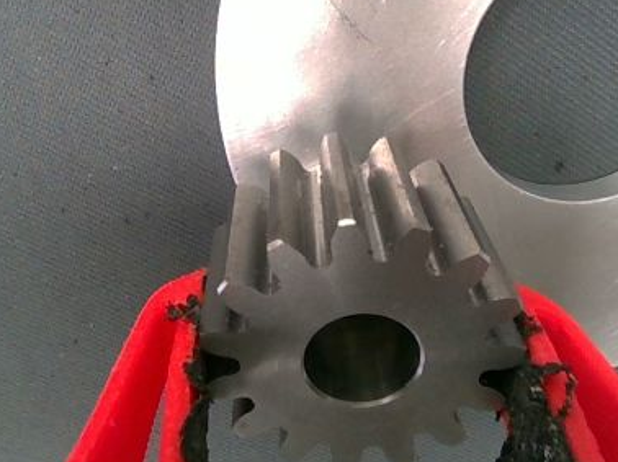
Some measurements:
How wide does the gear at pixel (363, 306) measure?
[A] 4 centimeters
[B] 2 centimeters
A
